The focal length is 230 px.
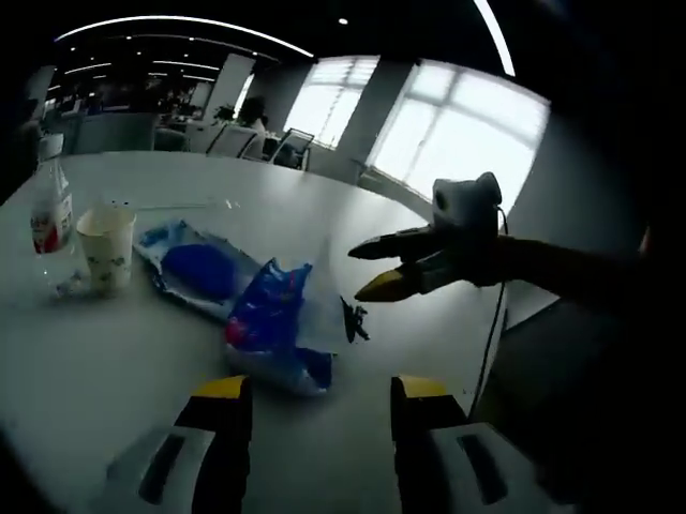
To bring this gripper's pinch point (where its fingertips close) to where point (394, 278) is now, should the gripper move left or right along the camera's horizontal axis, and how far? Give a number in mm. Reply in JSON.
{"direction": "right", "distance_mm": 60}

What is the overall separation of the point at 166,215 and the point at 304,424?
38.5cm

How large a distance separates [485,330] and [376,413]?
1.173 ft

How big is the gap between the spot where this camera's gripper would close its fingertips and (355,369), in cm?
12.3

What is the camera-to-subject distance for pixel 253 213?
1.385 ft

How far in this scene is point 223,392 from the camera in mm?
80

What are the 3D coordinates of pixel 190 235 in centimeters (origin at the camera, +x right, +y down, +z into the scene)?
(-20.5, -5.3, 27.6)

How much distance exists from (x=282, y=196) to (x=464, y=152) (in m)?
2.002

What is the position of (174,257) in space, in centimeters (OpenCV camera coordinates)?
(-20.3, -1.8, 23.8)

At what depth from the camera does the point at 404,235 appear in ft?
0.852

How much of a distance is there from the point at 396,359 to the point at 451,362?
109mm

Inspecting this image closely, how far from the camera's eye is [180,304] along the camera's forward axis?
207 millimetres

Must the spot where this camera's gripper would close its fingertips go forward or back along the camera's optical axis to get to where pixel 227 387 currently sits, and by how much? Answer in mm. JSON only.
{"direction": "back", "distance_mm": 40}

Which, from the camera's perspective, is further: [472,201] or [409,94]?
[409,94]

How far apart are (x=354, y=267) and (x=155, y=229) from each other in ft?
1.113

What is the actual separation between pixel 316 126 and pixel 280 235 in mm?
3574

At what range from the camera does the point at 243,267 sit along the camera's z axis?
27.5 centimetres

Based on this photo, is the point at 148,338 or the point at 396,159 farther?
the point at 396,159

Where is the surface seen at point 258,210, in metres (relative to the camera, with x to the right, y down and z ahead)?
(-0.154, -0.127, 0.440)

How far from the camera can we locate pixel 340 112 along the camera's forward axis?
2750 mm

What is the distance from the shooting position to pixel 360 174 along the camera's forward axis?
258.1cm

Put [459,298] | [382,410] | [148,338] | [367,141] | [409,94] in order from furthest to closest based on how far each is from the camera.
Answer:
1. [367,141]
2. [409,94]
3. [459,298]
4. [382,410]
5. [148,338]

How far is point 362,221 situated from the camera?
0.609m

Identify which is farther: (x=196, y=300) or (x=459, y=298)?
(x=459, y=298)

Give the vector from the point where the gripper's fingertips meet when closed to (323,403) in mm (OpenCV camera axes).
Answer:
(-7, 72, 63)

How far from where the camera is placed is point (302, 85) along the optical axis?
3076mm

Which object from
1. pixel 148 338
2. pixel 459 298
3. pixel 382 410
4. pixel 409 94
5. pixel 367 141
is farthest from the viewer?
pixel 367 141
